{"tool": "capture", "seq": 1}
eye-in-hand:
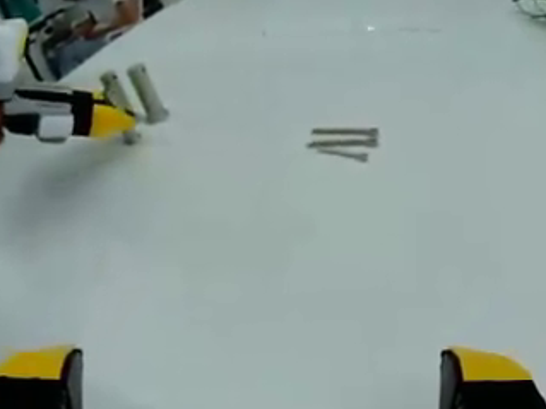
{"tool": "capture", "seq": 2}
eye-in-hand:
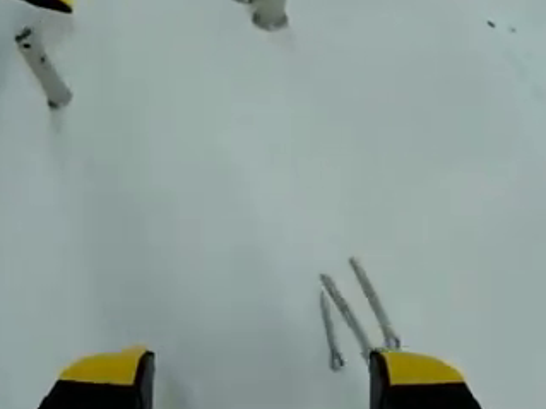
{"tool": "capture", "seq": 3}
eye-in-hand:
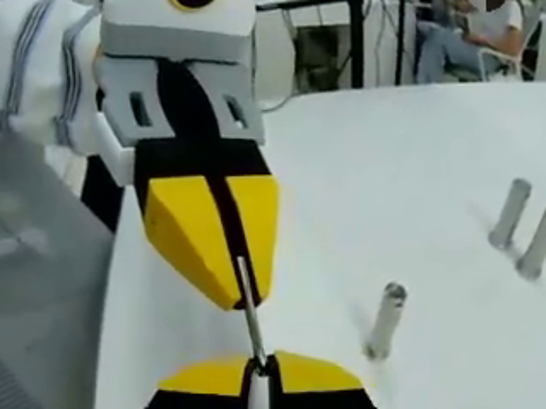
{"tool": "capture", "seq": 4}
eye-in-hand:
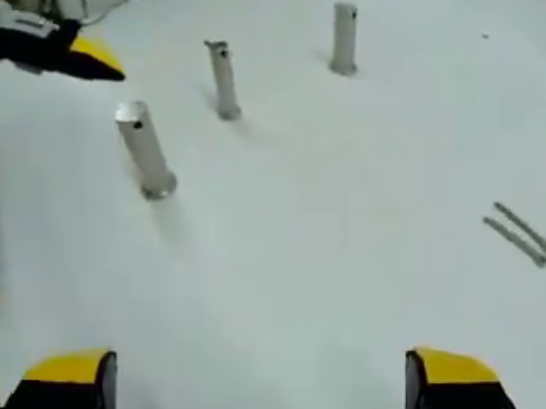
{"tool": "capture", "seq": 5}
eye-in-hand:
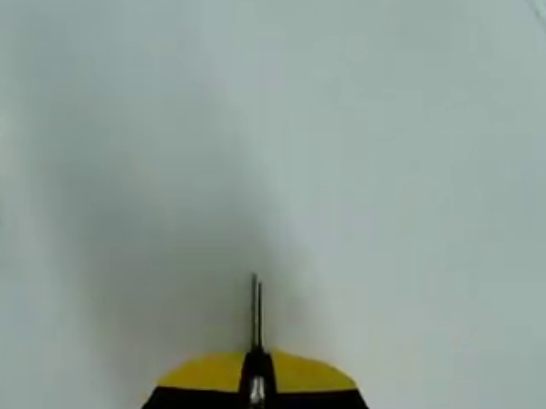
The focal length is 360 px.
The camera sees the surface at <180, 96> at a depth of 5.2 inches.
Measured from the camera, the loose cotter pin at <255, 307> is 5.0 inches away.
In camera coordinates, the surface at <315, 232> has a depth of 5.2 inches.
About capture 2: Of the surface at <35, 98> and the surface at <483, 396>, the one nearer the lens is the surface at <483, 396>.
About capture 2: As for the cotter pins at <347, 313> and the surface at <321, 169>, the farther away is the surface at <321, 169>.
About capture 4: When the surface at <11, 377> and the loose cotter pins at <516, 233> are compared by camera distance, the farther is the loose cotter pins at <516, 233>.
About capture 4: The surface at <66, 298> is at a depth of 7.2 inches.
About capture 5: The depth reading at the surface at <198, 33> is 5.4 inches.
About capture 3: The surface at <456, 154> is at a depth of 16.4 inches.
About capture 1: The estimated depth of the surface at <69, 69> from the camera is 74.0 inches.
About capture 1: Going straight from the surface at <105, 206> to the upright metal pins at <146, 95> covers 5.3 inches.
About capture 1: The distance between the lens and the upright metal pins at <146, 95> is 13.7 inches.
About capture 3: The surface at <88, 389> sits 8.3 inches from the camera.
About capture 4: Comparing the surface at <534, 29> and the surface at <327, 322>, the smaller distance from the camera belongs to the surface at <327, 322>.
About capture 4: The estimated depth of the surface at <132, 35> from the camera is 16.4 inches.
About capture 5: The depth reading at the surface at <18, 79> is 4.8 inches.
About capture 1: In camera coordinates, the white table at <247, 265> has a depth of 8.1 inches.
